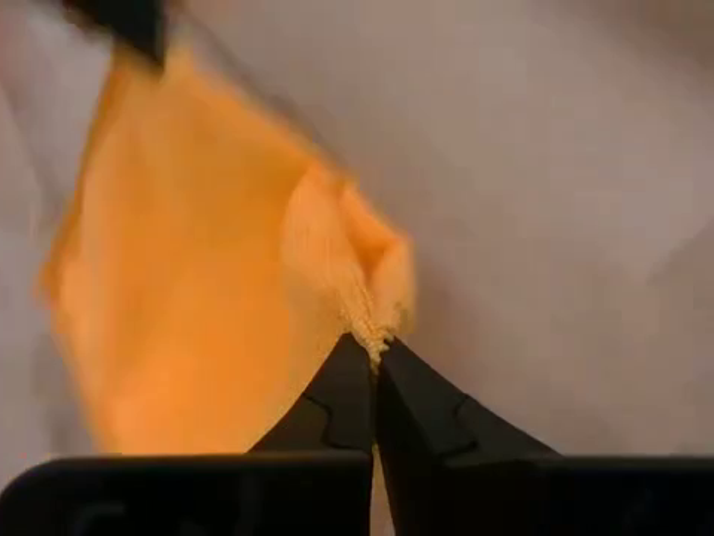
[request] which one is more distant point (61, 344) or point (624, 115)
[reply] From the camera's viewpoint, the farther of point (61, 344) and point (624, 115) is point (61, 344).
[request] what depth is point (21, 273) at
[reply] From the lens, point (21, 273) is about 26.4 centimeters away.
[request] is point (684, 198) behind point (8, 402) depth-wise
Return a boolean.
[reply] False
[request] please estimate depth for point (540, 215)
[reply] Relative to the camera, point (540, 215) sits at a depth of 17.2 centimeters.
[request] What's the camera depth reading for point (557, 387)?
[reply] The distance from the camera to point (557, 387) is 15.2 centimeters.
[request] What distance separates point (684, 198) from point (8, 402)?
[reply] The straight-line distance between point (684, 198) and point (8, 402) is 30.6 centimeters.
